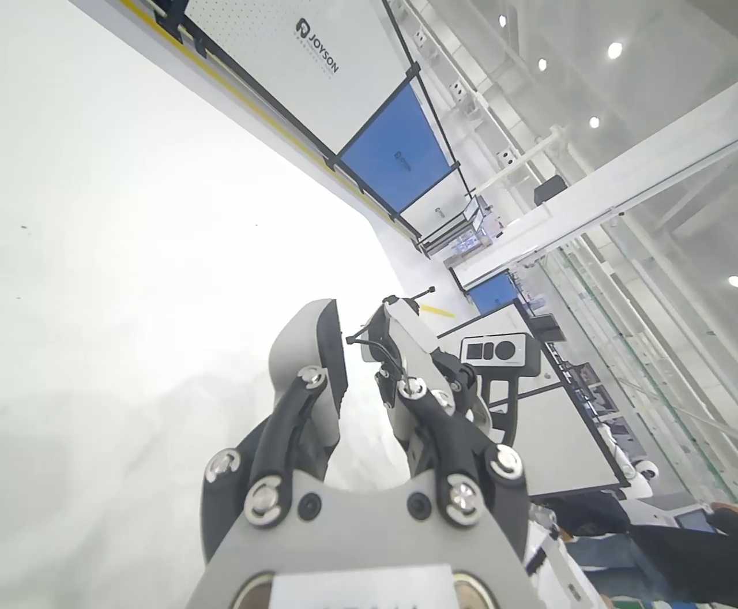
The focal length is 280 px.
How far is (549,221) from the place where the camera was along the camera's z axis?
106.31 inches

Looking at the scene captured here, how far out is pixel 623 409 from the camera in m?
3.89

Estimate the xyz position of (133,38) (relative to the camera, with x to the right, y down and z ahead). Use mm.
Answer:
(-1131, -1412, 1210)

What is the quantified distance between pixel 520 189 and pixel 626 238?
148.1 centimetres

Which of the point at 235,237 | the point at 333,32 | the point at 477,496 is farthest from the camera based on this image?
the point at 333,32

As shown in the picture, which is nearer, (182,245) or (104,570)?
(104,570)

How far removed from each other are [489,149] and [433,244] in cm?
168.9

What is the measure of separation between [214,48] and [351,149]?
118.3cm

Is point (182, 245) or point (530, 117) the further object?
point (530, 117)

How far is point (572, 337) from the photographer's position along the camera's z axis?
4.19 m

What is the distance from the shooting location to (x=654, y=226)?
2.96 meters

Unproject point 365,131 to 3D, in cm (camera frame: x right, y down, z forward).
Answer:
(5.2, -159.9, 222.7)

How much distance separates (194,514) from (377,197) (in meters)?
3.24

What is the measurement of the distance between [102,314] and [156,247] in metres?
0.08

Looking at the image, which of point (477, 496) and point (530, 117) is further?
point (530, 117)

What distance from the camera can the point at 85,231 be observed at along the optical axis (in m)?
0.18

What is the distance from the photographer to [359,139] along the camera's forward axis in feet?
7.52

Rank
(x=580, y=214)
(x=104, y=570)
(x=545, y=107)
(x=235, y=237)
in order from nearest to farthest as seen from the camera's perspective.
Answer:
(x=104, y=570) → (x=235, y=237) → (x=580, y=214) → (x=545, y=107)

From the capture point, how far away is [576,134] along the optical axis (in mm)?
3219

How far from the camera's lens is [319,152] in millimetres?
2397

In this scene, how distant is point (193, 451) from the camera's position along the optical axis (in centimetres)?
18.0

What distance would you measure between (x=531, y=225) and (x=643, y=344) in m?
2.69

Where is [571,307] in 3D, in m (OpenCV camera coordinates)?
(3.353, -0.218, 4.156)
